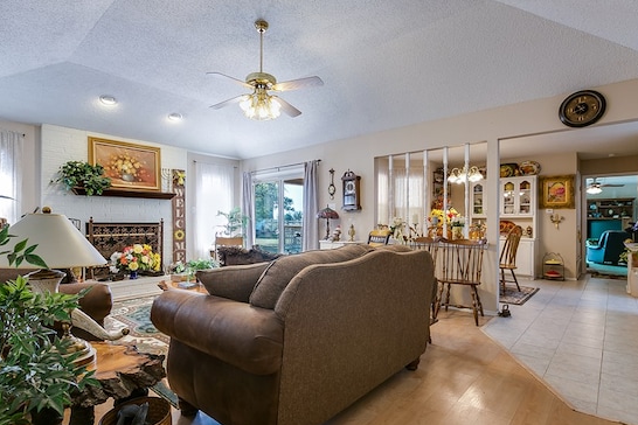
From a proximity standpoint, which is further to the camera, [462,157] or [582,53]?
[462,157]

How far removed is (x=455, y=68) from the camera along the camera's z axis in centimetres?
399

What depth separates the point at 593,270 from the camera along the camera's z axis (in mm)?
7955

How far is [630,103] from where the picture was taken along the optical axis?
141 inches

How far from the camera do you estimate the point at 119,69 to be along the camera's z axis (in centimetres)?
430

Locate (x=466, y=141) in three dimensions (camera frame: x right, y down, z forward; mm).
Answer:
(1917, -914, 4525)

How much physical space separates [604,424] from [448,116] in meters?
3.67

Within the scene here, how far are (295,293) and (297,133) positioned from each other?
15.9 feet

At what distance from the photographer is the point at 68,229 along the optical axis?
1483mm

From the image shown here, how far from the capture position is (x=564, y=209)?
694 centimetres

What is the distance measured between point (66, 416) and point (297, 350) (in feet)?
5.13

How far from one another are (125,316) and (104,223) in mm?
2120

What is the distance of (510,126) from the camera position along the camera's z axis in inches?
166

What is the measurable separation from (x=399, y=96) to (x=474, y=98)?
920 mm

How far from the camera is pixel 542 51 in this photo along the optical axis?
11.8 ft

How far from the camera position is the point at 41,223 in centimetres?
141

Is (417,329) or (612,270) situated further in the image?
(612,270)

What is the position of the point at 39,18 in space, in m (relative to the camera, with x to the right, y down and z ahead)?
(-2.47, -1.71, 2.99)

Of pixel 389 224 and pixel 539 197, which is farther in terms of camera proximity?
pixel 539 197

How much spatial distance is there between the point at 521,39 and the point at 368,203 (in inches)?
112

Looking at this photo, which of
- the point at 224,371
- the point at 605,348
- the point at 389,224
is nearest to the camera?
the point at 224,371

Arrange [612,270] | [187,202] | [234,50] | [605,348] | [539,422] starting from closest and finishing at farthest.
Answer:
[539,422] < [605,348] < [234,50] < [187,202] < [612,270]

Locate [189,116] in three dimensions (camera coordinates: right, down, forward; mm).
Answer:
(-2174, -1611, 5708)
